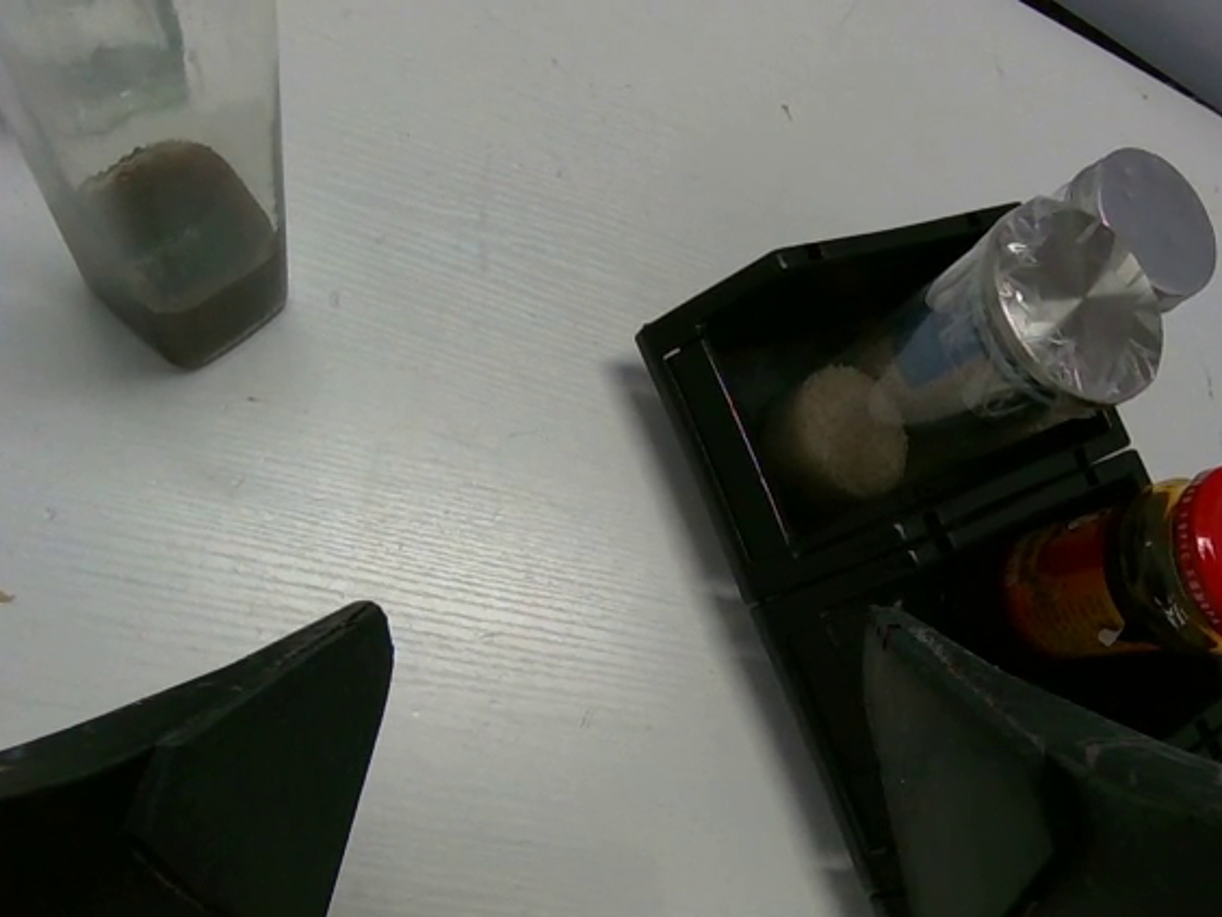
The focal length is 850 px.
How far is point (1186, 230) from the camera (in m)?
0.29
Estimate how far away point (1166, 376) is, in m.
0.51
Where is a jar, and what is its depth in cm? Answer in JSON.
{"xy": [1205, 564], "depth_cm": 28.2}
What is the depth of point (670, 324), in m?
0.34
